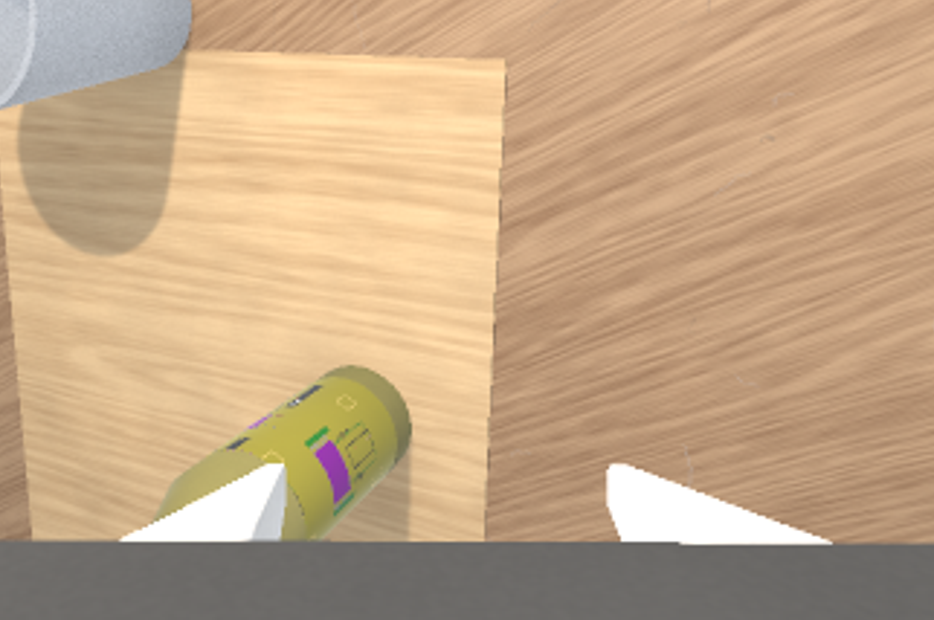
How much should the hand move in the plane at right angles to the fingers to point right at the spot at column 456, row 126?
right 22 millimetres, up 38 millimetres
Is 190 millimetres more than the distance from the fingertips to the spot at column 462, row 436?
no
Q: how far are the fingertips from the bottle?
about 210 millimetres
